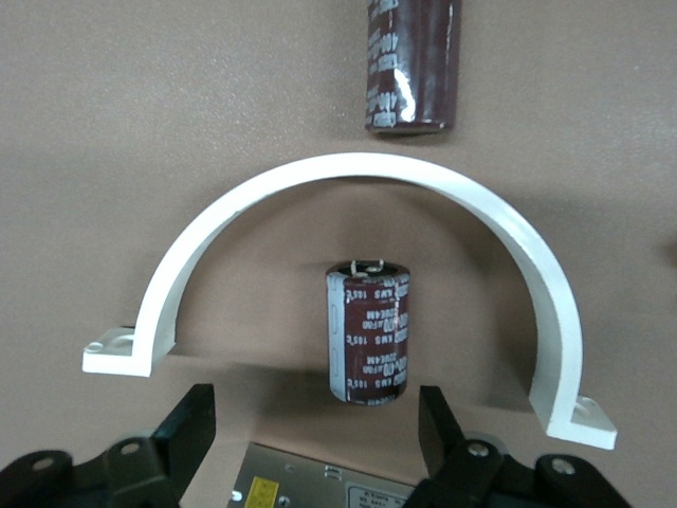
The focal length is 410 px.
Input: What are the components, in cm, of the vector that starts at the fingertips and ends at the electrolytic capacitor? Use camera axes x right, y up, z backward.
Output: (2.0, 3.7, 2.5)
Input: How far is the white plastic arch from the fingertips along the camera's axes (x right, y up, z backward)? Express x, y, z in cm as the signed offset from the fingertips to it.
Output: (1.7, 8.9, 3.3)
